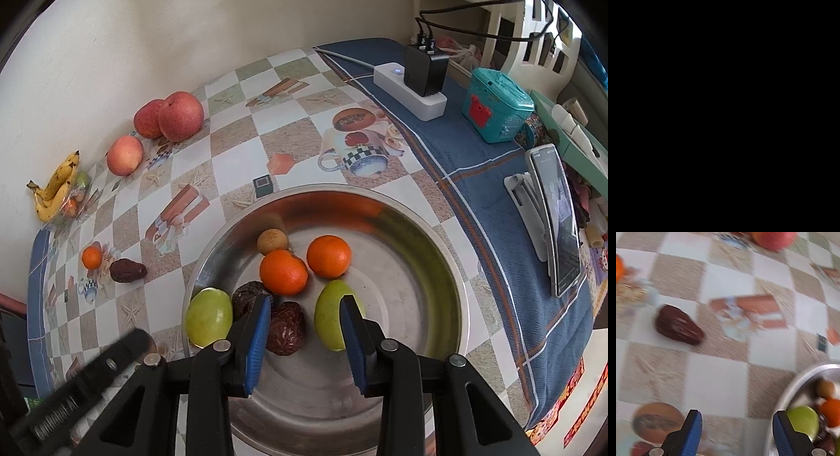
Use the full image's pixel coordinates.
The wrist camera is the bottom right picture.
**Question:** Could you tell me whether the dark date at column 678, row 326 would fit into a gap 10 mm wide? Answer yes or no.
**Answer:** no

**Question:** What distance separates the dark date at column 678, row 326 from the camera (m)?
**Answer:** 0.180 m

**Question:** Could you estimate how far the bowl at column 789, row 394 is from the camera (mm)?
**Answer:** 195 mm

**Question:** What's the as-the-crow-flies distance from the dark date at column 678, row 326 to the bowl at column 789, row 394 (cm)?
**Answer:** 12.7 cm

